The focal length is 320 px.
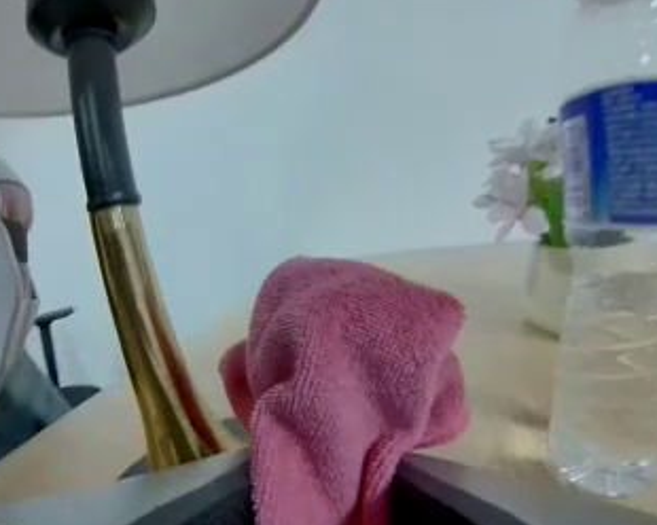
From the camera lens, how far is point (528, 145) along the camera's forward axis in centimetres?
24.1

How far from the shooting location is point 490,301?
1.118ft

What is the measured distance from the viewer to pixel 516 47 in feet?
2.02

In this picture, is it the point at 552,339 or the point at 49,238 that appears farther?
the point at 49,238

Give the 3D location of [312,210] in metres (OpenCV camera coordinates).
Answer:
(-0.042, -0.136, 0.827)

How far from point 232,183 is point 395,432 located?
88.1 cm

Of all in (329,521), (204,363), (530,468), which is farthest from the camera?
(204,363)

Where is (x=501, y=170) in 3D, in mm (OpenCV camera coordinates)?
(157, -87, 267)

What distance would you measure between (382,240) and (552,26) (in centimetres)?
68.5

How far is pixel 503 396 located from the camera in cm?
18.3

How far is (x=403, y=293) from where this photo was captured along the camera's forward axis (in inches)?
3.57

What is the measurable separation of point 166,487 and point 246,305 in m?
0.43

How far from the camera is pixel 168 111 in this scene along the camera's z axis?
871 millimetres

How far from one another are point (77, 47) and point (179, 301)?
1051mm

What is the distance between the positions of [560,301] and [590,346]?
165 mm

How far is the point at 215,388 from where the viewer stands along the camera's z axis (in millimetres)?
260

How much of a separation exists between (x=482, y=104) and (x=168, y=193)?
2.960 ft

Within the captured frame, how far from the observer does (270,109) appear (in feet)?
2.61

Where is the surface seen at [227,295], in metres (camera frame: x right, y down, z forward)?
(-0.312, 0.099, 0.958)

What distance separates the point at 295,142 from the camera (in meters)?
0.80

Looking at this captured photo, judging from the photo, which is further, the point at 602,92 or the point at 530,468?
the point at 530,468

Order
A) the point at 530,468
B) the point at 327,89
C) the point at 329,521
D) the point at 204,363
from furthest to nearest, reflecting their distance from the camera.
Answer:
the point at 327,89 → the point at 204,363 → the point at 530,468 → the point at 329,521

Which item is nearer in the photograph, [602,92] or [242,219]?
[602,92]
